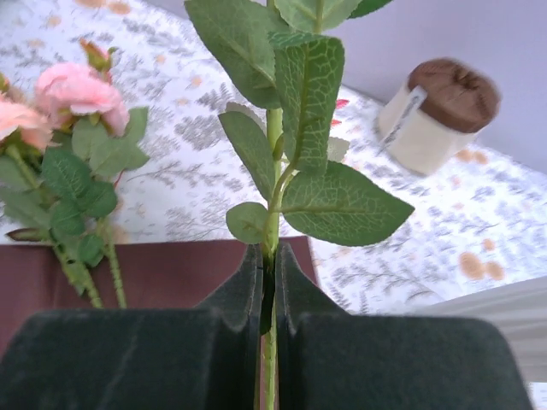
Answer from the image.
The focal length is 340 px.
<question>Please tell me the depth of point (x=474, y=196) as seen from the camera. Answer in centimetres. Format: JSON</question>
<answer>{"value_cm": 52.0}</answer>
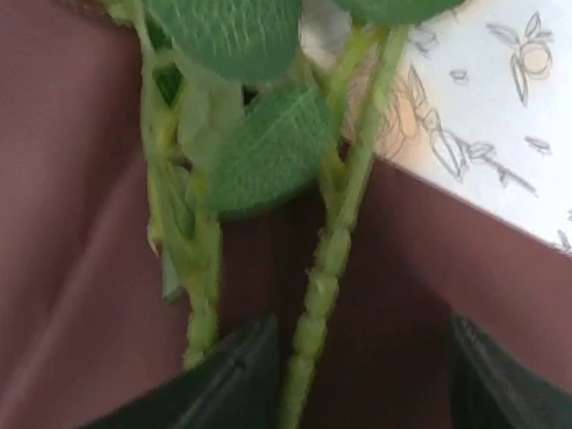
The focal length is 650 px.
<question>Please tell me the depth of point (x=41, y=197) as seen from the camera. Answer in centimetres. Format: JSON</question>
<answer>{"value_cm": 15.5}</answer>
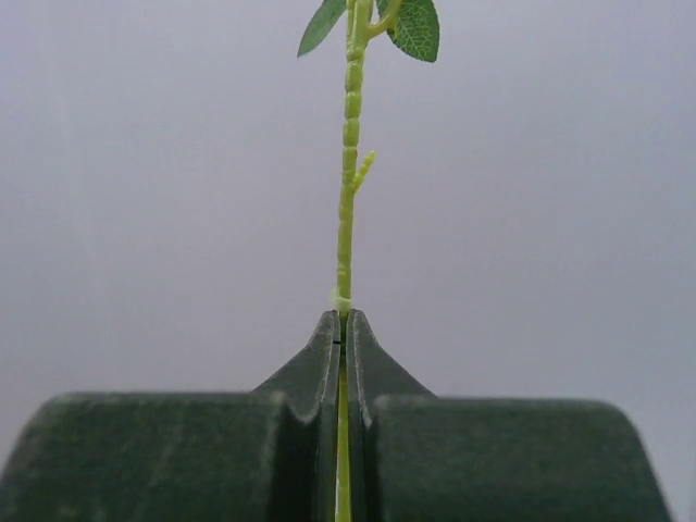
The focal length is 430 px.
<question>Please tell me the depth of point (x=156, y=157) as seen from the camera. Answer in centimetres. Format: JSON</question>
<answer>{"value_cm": 54.2}</answer>
